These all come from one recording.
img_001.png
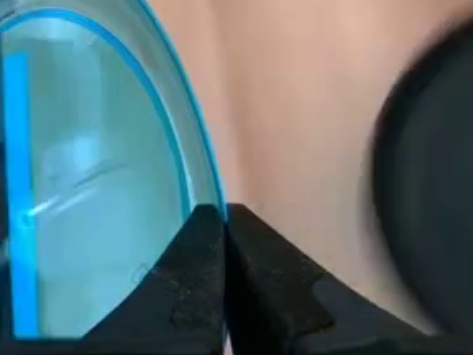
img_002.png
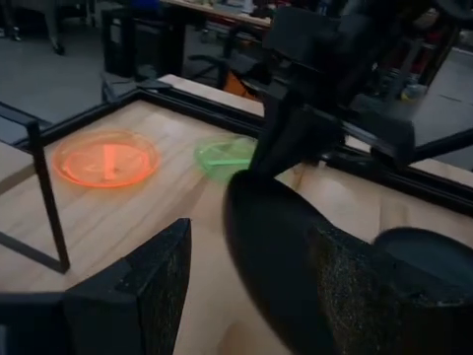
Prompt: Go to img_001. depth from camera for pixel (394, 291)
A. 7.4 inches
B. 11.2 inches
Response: B

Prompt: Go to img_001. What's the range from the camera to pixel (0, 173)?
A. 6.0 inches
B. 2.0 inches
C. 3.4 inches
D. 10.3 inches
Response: A

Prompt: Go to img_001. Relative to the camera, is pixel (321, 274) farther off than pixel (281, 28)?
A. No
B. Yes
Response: A

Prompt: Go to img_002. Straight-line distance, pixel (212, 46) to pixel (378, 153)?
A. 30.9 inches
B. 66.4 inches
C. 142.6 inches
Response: C

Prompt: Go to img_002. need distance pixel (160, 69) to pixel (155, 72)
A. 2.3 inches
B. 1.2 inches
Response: A

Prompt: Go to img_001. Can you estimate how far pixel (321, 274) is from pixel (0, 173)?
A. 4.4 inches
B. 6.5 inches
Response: A

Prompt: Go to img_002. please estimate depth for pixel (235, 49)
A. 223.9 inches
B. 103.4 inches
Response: B

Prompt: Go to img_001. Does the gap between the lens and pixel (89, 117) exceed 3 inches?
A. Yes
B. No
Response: A

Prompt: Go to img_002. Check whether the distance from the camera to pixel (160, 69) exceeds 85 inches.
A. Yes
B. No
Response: A

